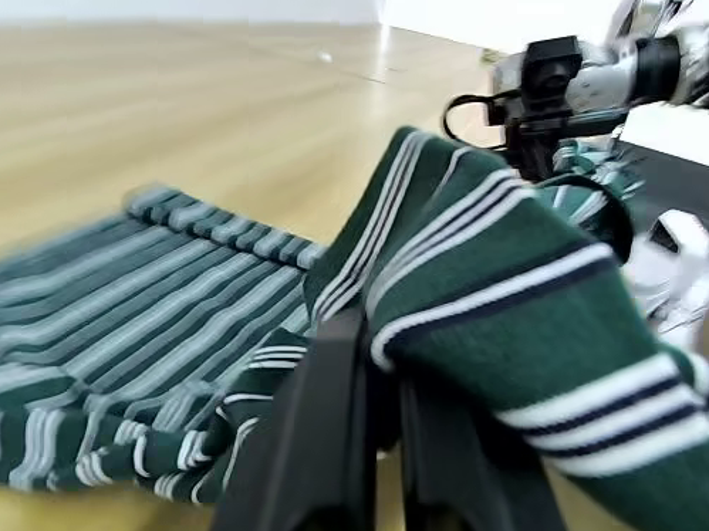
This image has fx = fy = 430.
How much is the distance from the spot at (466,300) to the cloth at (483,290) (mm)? About 3 mm
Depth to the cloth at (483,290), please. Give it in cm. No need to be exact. About 6 cm
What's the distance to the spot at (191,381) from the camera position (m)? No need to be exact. About 0.20 m
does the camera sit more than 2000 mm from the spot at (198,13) No
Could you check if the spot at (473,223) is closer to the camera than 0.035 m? No
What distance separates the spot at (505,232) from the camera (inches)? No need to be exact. About 3 in
